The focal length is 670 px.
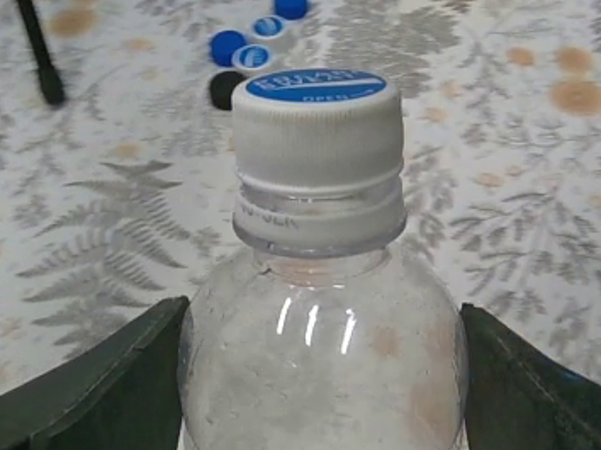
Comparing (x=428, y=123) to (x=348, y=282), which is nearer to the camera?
(x=348, y=282)

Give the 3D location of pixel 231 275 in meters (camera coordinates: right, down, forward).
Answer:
(-0.013, 0.010, 0.126)

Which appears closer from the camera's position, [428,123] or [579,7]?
[428,123]

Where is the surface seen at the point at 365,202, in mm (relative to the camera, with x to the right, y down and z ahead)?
(11, -4, 113)

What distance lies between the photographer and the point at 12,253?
0.418 meters

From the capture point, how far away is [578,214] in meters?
0.407

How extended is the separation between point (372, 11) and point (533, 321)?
29.9 centimetres

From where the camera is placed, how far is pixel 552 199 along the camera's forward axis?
415 millimetres

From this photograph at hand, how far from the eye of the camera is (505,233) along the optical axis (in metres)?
0.402

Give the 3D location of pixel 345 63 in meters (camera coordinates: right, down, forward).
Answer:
(0.035, -0.122, 0.507)

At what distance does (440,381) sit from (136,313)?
0.289 m

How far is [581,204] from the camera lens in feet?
1.352

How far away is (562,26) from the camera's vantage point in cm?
51.9

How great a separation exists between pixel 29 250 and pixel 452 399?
35.3cm

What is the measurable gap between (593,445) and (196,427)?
7.9cm

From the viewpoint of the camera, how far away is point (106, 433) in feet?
0.315

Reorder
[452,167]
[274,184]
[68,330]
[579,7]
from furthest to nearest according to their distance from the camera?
[579,7] > [452,167] > [68,330] > [274,184]

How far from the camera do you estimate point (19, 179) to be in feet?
1.494

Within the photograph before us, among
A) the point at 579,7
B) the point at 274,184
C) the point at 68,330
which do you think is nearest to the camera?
the point at 274,184

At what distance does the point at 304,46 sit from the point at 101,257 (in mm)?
230

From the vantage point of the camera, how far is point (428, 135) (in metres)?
0.456

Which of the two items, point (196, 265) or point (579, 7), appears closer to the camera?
point (196, 265)

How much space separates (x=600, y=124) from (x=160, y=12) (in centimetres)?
35.7
